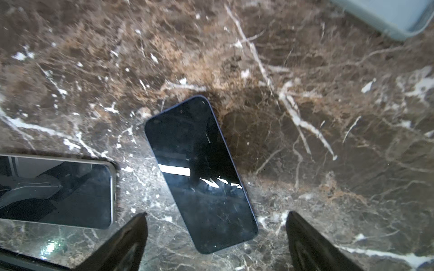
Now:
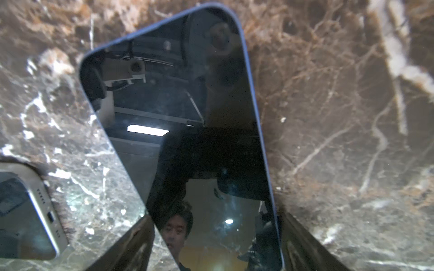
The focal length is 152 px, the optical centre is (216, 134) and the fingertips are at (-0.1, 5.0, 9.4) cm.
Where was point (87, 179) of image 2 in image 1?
[141, 173]
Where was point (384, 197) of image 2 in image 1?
[309, 191]
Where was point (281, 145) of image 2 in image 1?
[248, 156]
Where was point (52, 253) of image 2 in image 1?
[108, 224]
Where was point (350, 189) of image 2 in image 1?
[289, 185]
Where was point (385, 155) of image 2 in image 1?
[303, 165]
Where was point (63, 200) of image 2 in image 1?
[124, 186]
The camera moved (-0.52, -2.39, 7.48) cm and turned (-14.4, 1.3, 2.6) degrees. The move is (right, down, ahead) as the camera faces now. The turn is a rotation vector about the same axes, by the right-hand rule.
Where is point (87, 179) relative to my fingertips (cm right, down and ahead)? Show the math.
In image 1: (141, 173)
Lens distortion: small
Corrected for the turn = (141, 173) rotated by (14.4, -1.3, -2.6) degrees = (140, 138)
Parallax in x = 140 - 87 = 53 px
Pixels from centre = 140 - 216 = -76 px
Depth = (focal length * move right - pixels from centre * move ahead) / parallax = (152 * (-0.52) - (-76) * 7.48) / 53 = (-79.04 - (-568.48)) / 53 = 489.44 / 53 = 9.2 cm
Right of the camera = (x - centre x) * depth / focal length = (87 - 216) * 9.2 / 152 = -7.8 cm
Down from the camera = (y - centre y) * depth / focal length = (179 - 134) * 9.2 / 152 = 2.7 cm
From the fingertips = (right, down, depth) - fingertips = (-7.8, 2.7, 9.2) - (-0.1, 5.0, 9.4) = (-7.7, -2.3, -0.2) cm
Is that point where the fingertips would close? no
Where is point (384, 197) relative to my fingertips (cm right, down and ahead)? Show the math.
In image 1: (309, 191)
Lens distortion: small
Corrected for the turn = (309, 191) rotated by (14.4, -1.3, -2.6) degrees = (301, 146)
Parallax in x = 301 - 384 = -83 px
Pixels from centre = 301 - 216 = 85 px
Depth = (focal length * move right - pixels from centre * move ahead) / parallax = (152 * (-0.52) - 85 * 7.48) / (-83) = (-79.04 - 635.8) / (-83) = -714.84 / (-83) = 8.6 cm
Right of the camera: about 9.5 cm
Down from the camera: about 3.4 cm
From the fingertips = (right, down, depth) - fingertips = (9.5, 3.4, 8.6) - (-0.1, 5.0, 9.4) = (9.6, -1.6, -0.8) cm
Is that point where the fingertips would close? no
